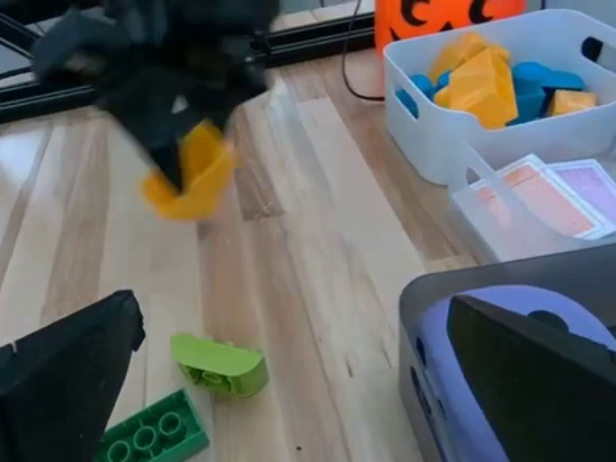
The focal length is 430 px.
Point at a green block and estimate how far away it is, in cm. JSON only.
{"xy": [223, 368], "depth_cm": 26.2}
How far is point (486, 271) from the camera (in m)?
0.226
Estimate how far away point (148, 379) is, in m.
0.296
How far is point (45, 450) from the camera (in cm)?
7.0
